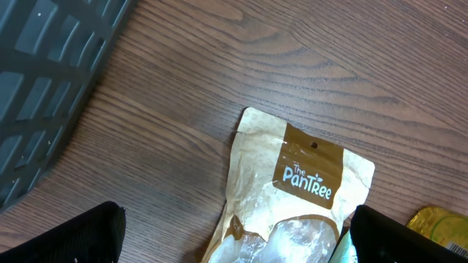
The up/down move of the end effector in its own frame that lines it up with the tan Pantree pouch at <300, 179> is 2.4 inches down.
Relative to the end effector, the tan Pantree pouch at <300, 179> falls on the right.
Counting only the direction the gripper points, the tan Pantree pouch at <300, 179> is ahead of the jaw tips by 4.1 inches.
